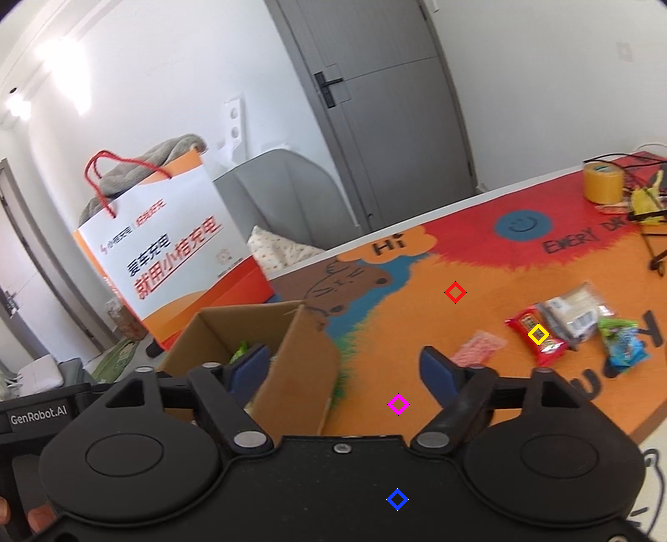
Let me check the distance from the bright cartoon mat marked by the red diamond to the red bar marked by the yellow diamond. 0.129 m
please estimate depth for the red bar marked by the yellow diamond 0.244 m
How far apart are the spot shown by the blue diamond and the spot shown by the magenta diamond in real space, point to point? 0.246 m
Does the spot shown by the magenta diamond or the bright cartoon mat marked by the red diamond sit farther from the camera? The bright cartoon mat marked by the red diamond
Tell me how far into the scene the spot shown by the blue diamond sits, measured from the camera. 0.041 m
